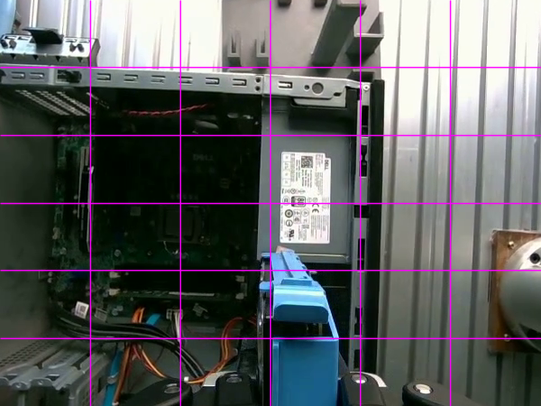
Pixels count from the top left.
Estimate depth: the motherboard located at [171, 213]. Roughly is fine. 43 cm or so.
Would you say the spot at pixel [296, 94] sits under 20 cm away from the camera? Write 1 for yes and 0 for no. 0
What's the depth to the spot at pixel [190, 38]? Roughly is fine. Estimated at 47 cm.
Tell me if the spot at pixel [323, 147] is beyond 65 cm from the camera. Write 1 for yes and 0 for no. 0
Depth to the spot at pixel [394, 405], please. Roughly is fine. The depth is 10 cm.
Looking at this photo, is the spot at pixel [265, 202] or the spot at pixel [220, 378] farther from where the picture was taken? The spot at pixel [265, 202] is the farther one.
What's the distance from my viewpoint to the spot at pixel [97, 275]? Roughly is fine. I'd estimate 43 cm.
